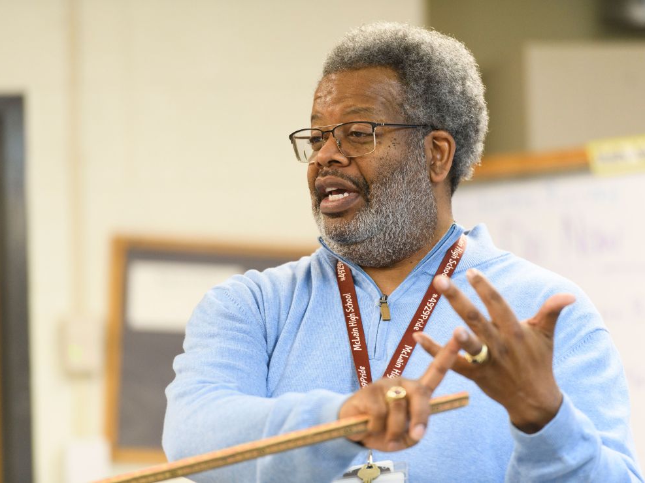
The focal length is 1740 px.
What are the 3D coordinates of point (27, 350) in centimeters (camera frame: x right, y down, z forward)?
(-94, 35, 558)

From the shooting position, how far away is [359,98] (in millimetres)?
2824

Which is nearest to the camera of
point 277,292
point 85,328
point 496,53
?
point 277,292

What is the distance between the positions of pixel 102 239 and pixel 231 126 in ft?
1.91

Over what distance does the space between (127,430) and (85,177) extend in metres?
0.84

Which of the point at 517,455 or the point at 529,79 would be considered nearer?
the point at 517,455

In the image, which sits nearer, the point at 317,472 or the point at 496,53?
the point at 317,472

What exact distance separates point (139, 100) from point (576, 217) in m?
1.51

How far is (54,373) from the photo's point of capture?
5.60 m

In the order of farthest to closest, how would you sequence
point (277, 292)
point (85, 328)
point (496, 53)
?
point (496, 53)
point (85, 328)
point (277, 292)

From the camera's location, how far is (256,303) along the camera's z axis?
8.84 feet

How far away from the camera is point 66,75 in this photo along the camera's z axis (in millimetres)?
5730

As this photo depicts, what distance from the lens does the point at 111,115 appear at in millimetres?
5753

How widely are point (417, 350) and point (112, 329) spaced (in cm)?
321

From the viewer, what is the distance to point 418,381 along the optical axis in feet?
6.42

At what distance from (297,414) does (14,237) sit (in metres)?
3.64

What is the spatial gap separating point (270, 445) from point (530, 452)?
354 mm

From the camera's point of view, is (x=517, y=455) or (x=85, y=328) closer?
(x=517, y=455)

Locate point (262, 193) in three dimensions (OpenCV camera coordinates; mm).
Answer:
(-202, -161, 5848)

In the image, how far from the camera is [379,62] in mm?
2914

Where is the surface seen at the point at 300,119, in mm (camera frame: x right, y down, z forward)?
(-76, -417, 5926)

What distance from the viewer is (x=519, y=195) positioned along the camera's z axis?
18.2 ft

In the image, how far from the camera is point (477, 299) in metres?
2.63
